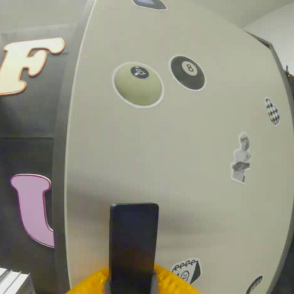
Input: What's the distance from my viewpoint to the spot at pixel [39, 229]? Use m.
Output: In this image, the depth of the spot at pixel [39, 229] is roughly 0.553 m.
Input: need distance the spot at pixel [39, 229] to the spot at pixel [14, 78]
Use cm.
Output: The 3D distance between the spot at pixel [39, 229] and the spot at pixel [14, 78] comes to 65.4 cm.
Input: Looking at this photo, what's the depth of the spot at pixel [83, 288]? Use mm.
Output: The z-distance from the camera to the spot at pixel [83, 288] is 86 mm.
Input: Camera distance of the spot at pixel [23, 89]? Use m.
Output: The spot at pixel [23, 89] has a depth from the camera of 0.650 m.
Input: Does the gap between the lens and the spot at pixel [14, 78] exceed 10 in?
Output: yes
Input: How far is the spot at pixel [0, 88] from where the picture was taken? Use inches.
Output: In camera coordinates, the spot at pixel [0, 88] has a depth of 25.0 in.
